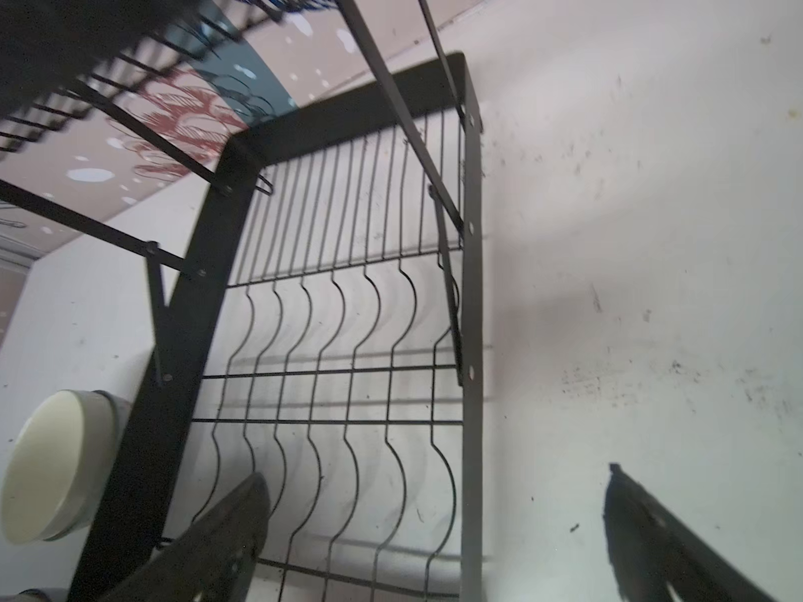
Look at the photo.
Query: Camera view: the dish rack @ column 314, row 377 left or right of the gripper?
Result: left
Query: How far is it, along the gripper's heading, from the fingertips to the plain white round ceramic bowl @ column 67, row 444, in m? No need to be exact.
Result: 0.14
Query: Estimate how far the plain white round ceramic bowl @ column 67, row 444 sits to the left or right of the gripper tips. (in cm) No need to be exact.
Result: left: 31
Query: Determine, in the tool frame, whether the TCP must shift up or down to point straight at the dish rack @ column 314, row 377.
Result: down
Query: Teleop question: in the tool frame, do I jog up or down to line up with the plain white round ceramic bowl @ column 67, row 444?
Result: down
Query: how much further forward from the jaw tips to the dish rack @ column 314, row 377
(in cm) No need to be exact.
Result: 17
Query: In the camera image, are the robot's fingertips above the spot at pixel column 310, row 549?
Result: yes
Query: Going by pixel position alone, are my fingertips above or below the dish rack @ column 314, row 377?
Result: below
